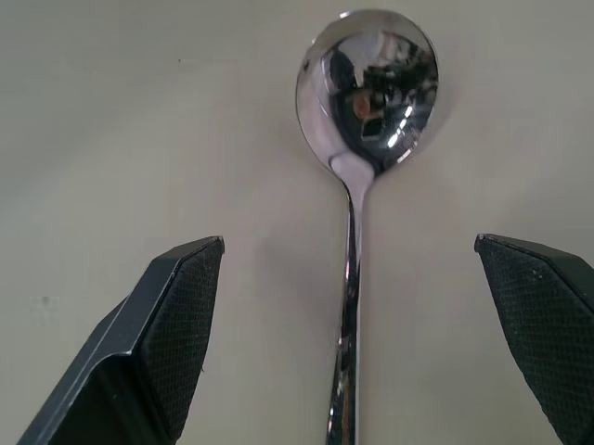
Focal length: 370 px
(1) What's the z-distance of the metal spoon at <357, 167> from the camera? Round it.
Solution: Estimated at 12 centimeters.
(2) I'd like the distance from the camera to point <550, 377>. Round it.
Solution: Somewhere near 7 centimeters.
(3) how far away is point <379, 225> from the metal spoon at <357, 167>
Round it.
Solution: Looks like 2 centimeters.
(4) Check if point <570, 371> is closer to camera than point <362, 388>.
Solution: yes
(5) Quick one: depth of point <379, 225>? Round it.
Solution: The depth is 12 centimeters.
(6) I'd like the distance from the camera to point <358, 281>. Round it.
Solution: I'd estimate 11 centimeters.
(7) For point <591, 306> and point <315, 407>, whose distance to the camera is larger?
Solution: Point <315, 407>.
